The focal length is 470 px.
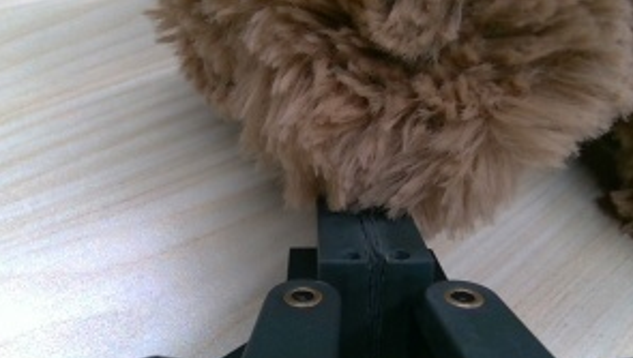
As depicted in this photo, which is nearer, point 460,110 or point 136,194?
point 460,110

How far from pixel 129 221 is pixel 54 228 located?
1.9 cm

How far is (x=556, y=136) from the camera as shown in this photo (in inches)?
3.44

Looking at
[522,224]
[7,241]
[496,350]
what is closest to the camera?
[496,350]

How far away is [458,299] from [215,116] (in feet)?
0.37

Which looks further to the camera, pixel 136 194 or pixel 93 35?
pixel 93 35

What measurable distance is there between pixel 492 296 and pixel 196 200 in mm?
91

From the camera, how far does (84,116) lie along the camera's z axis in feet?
0.49

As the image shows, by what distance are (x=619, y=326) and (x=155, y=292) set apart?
0.428 ft

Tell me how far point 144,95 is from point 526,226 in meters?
0.14

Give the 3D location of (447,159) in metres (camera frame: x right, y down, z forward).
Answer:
(0.025, -0.004, 0.089)

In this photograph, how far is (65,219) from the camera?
0.411 ft

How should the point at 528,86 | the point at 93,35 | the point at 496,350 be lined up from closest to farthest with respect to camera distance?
1. the point at 496,350
2. the point at 528,86
3. the point at 93,35

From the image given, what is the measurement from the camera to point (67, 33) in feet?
0.58

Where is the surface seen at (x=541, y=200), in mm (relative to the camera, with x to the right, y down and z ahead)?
(78, 8, 161)

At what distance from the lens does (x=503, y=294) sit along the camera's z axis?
0.437 feet

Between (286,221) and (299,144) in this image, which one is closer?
(299,144)

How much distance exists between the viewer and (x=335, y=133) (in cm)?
8.9

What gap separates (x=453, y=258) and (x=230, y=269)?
6.6cm

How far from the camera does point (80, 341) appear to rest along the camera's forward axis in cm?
10.5

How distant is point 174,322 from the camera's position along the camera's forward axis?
0.367 ft

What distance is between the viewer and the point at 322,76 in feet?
0.28

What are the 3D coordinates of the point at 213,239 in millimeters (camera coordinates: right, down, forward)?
(-29, 17, 129)
